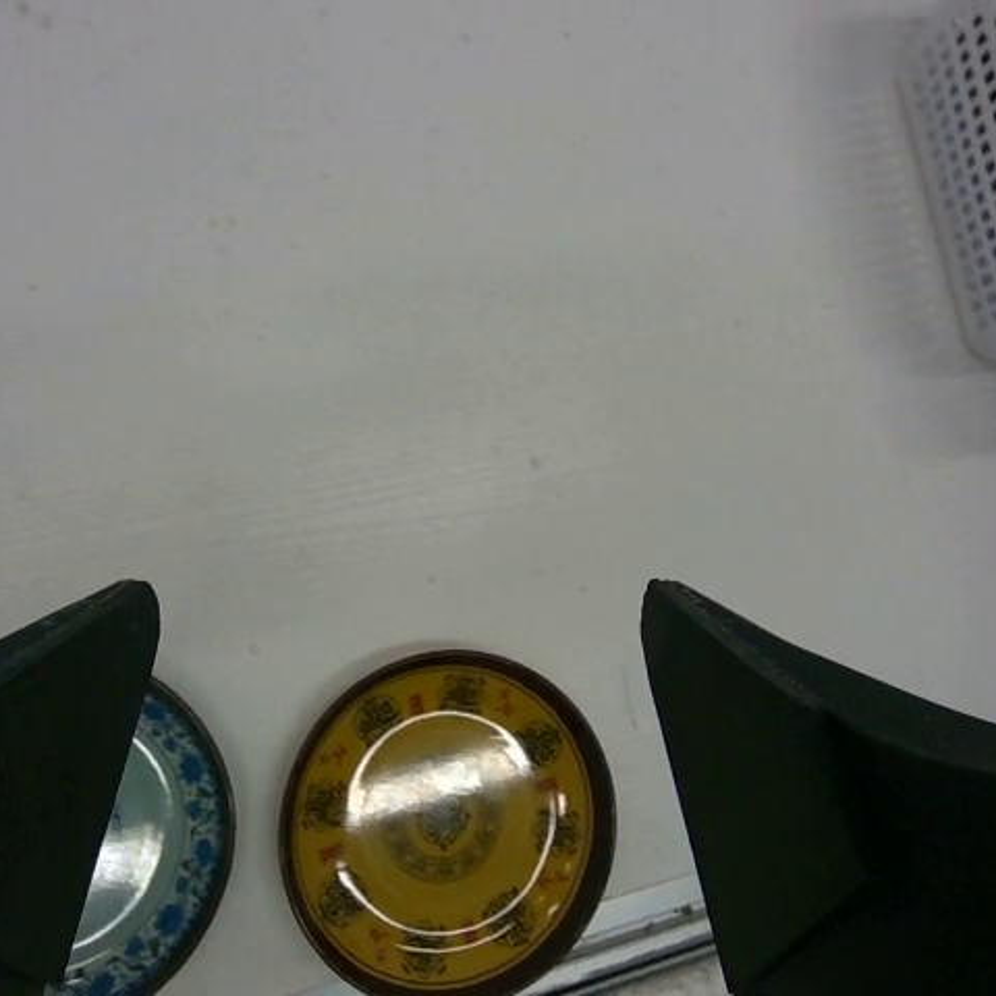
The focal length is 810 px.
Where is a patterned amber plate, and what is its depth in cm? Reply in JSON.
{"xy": [449, 814], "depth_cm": 36.0}
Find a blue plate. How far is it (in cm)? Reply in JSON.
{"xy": [167, 849], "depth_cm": 33.0}
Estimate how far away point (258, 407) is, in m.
0.37
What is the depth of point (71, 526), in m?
0.34
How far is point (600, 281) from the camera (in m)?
0.42
